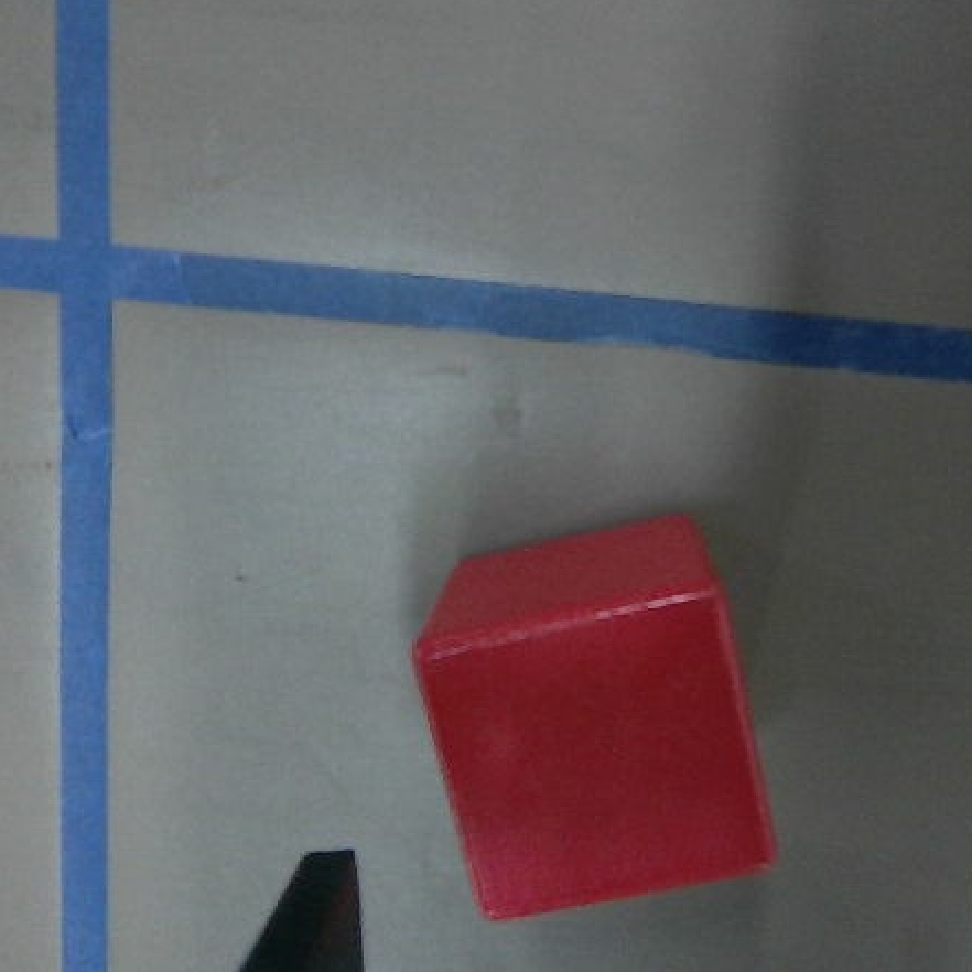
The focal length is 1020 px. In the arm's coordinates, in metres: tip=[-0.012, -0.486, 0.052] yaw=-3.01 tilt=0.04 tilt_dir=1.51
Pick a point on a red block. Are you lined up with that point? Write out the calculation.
Red block: at (598, 721)
Spot straight below the gripper: (662, 865)
Offset right in the image: about -0.010 m
Offset up in the image: about 0.025 m
Image right, in the arm's axes = (cos(yaw), sin(yaw)) = (cos(-3.01), sin(-3.01)) = (-0.991, -0.131)
Image up, in the arm's axes = (-sin(yaw), cos(yaw)) = (0.131, -0.991)
Move = offset right * image right + offset up * image up = -0.010 * (-0.991, -0.131) + 0.025 * (0.131, -0.991) = (0.013, -0.023) m
Target = tip + move = (-0.012, -0.486) + (0.013, -0.023) = (0.001, -0.509) m
Distance to move = sqrt(0.013^2 + (-0.023)^2) = 0.026 m
Lined up (within 0.02 m)? 0.026 >= 0.02, so no
